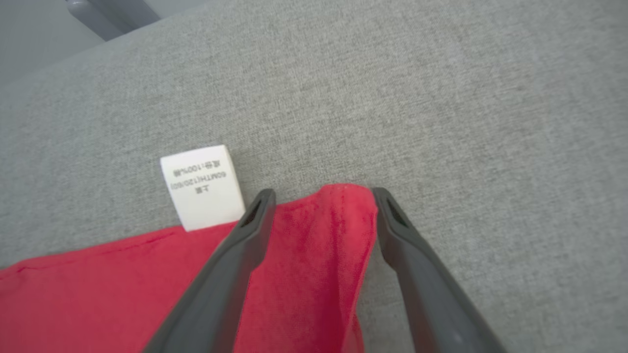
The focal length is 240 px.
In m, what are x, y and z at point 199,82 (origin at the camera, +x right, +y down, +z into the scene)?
(-0.059, -0.049, 0.124)

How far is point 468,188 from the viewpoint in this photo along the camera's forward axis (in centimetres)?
9.8

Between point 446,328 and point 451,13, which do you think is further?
point 451,13

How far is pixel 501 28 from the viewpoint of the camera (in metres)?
0.113

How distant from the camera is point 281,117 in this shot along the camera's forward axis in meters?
0.113

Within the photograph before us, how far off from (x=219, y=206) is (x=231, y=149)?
2.8 centimetres

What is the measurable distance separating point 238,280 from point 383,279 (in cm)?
5.6

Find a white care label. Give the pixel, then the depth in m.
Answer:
[202, 186], 0.094 m

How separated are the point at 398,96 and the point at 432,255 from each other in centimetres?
7.1

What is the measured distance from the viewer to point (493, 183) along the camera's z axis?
9.8 cm

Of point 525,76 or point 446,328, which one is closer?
point 446,328

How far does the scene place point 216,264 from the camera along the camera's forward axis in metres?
0.069

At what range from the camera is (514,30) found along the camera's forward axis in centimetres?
11.2

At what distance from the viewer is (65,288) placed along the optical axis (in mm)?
104

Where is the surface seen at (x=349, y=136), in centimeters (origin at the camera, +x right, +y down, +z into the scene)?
(1.6, -1.8, 10.8)

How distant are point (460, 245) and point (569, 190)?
5.2 centimetres

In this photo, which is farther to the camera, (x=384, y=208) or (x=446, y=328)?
(x=384, y=208)

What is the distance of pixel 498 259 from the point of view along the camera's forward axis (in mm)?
92
